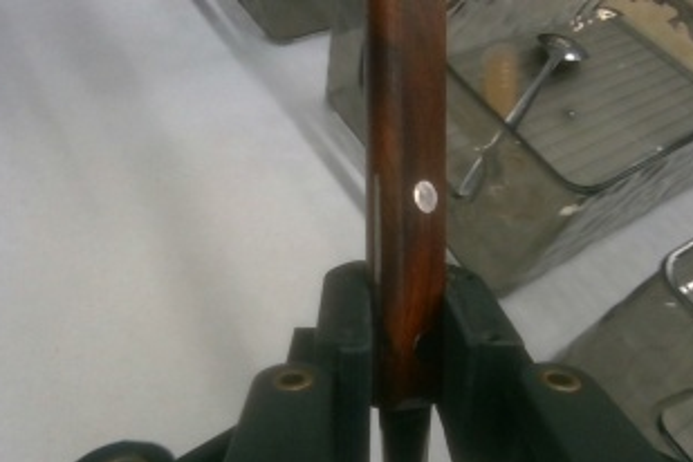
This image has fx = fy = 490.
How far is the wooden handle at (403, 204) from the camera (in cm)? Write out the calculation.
Actual size ≈ 1.3 cm
Opposite edges: (368, 204), (445, 204)
Size in pixels = 445 − 368 = 77 px
Depth = focal length × actual size / size in pixels = 490 × 1.3 / 77 = 8.3 cm
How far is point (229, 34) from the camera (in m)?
0.291
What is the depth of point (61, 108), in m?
0.243
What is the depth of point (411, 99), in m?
0.078
